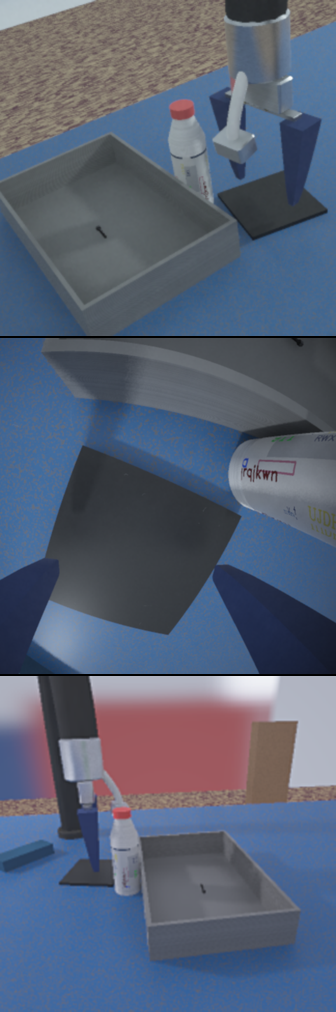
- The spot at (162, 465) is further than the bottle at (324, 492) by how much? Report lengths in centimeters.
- 5.9 cm
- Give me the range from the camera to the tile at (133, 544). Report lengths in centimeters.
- 11.4 cm
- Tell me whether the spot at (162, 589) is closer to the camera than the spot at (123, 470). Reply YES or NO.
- NO
